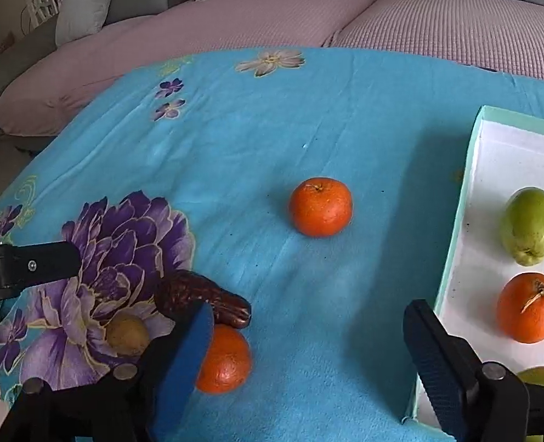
How far apart, point to point, are the blue cloth at pixel x=335, y=334 and the tray at pixel x=464, y=192? Tell me briefly. -> Roughly 109 millimeters.
Compute the norm of the vector from the spot at x=476, y=140 to the spot at x=218, y=44. Tell me briefly. -> About 487 millimeters, straight-line.
If I drew a straight line from the spot at x=79, y=265 to the spot at x=366, y=329, how long would it be? Tell me briefly. -> Straight line: 157 millimeters.
i need the depth for the blue cloth at pixel x=335, y=334
Tell me briefly. -> 165 millimeters.
Check if the spot at x=370, y=366 is closer to camera than the spot at x=124, y=316. Yes or no? -> yes
